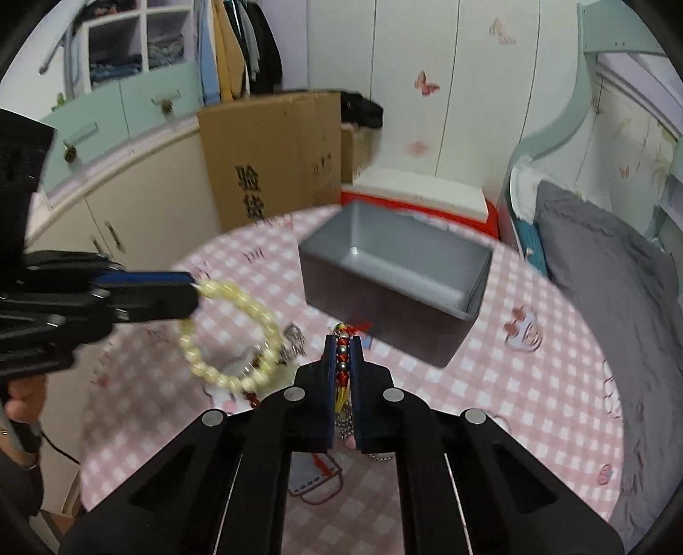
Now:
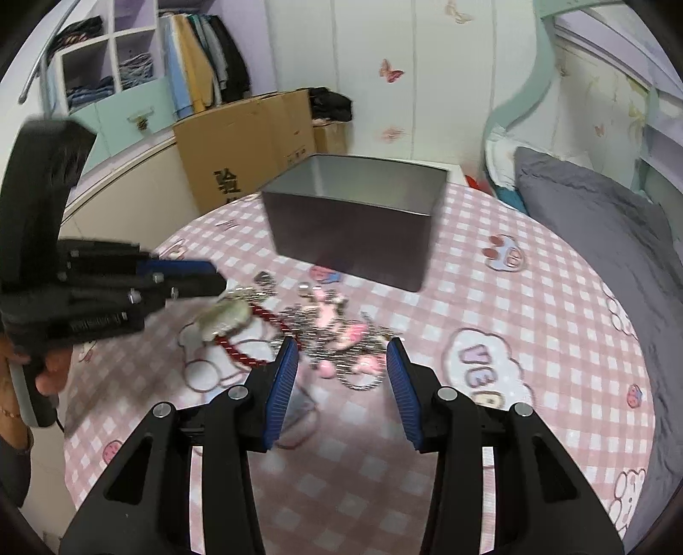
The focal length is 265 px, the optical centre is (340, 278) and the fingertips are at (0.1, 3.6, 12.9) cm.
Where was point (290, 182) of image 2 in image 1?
[327, 237]
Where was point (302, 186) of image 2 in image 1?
[339, 243]
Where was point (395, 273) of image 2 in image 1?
[423, 346]
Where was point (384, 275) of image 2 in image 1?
[412, 344]
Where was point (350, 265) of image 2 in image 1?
[380, 327]
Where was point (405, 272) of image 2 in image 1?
[433, 347]
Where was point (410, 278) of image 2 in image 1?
[437, 354]
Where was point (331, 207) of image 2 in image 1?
[371, 283]
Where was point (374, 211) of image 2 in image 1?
[413, 301]
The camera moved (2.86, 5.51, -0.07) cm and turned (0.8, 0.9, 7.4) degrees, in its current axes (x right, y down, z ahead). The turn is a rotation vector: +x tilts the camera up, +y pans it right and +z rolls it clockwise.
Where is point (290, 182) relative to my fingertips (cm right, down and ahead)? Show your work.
Same point in image 1: (327, 237)
Lens distortion: too large to triangulate
Estimated depth ≈ 21.0 cm
Right of the camera ≈ -4.2 cm
Down from the camera ≈ -8.1 cm
Offset = (right, down, depth) − fingertips = (-4.2, -8.1, 21.0) − (0.1, 3.6, 12.9) = (-4.3, -11.7, 8.1) cm
Is that point where the fingertips would close? no
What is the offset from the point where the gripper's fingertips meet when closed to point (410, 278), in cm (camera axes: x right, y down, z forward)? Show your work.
Same point in image 1: (437, 354)
Lens distortion: too large to triangulate
Estimated depth ≈ 19.0 cm
Right of the camera ≈ 5.2 cm
Down from the camera ≈ 0.0 cm
Offset = (right, down, depth) − fingertips = (5.2, 0.0, 19.0) − (0.1, 3.6, 12.9) = (5.1, -3.6, 6.1) cm
Is that point where the fingertips would close? no
